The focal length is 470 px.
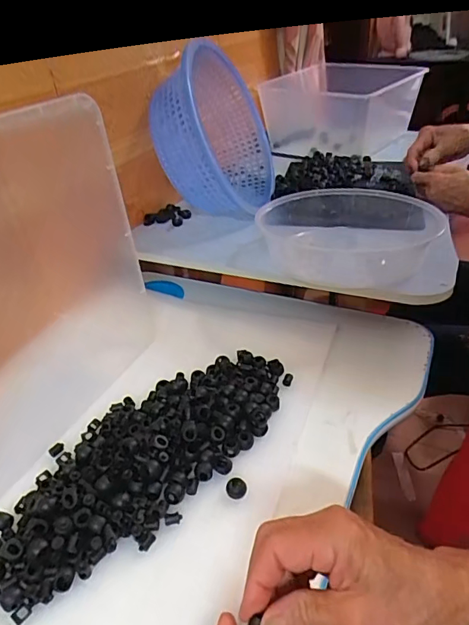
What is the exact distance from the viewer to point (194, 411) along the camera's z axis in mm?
464

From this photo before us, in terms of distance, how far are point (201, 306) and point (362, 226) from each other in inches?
11.51

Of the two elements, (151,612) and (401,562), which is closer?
(401,562)

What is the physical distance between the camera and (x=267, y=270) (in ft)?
2.10

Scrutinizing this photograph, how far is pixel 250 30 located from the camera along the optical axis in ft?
3.95

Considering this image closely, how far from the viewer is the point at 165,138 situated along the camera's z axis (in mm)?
705

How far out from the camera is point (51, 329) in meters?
0.60

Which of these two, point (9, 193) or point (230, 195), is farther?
point (230, 195)

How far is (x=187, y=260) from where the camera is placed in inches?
26.61

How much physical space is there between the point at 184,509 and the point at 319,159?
79.2 cm

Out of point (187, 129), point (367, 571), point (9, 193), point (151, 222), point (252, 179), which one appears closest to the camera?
point (367, 571)

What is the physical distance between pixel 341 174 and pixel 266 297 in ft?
1.29

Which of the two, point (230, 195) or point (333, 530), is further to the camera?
point (230, 195)

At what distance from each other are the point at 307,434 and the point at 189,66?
523mm

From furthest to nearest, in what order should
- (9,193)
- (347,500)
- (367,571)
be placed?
(9,193)
(347,500)
(367,571)

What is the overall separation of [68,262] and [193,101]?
0.929 feet

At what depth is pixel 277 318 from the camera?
0.64m

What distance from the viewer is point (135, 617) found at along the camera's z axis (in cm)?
33.3

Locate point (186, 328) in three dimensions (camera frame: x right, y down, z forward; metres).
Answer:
(-0.062, 0.021, 0.602)

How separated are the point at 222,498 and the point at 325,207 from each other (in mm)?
512

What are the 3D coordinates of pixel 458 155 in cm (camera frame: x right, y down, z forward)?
(39.9, -28.0, 82.9)

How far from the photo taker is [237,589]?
347mm

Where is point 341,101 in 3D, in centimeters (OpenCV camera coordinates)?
(23.6, -46.4, 102.4)
